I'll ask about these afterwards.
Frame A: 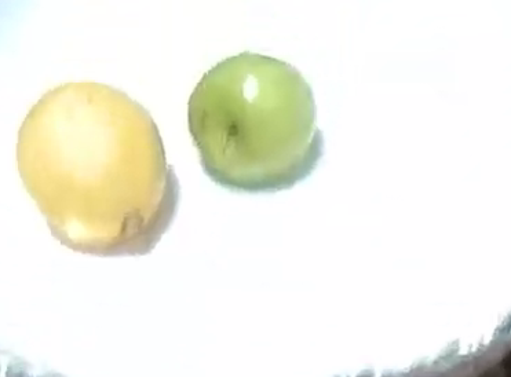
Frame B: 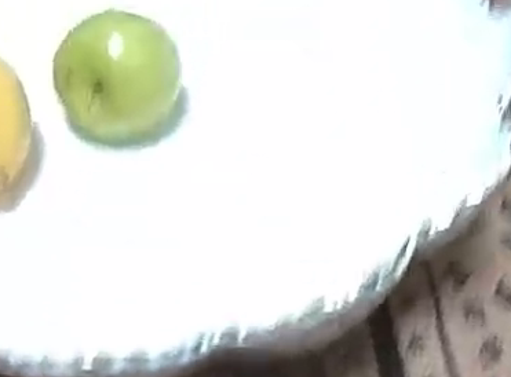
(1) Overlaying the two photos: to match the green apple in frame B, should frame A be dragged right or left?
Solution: left
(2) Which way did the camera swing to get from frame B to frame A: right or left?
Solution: left
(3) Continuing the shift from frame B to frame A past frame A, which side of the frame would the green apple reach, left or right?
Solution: right
